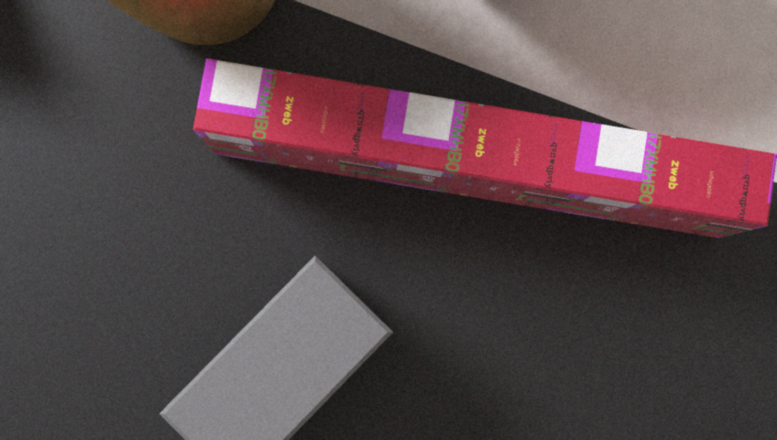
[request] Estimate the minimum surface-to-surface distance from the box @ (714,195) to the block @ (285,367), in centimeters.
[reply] 3.3
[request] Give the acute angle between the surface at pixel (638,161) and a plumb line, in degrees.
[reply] 90
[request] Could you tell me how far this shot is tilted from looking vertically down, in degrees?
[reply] 5
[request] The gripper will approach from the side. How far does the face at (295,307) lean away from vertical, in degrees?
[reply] 90
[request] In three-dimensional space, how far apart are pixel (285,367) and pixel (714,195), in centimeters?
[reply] 14.6
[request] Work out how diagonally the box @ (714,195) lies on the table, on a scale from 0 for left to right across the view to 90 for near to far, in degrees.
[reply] 9
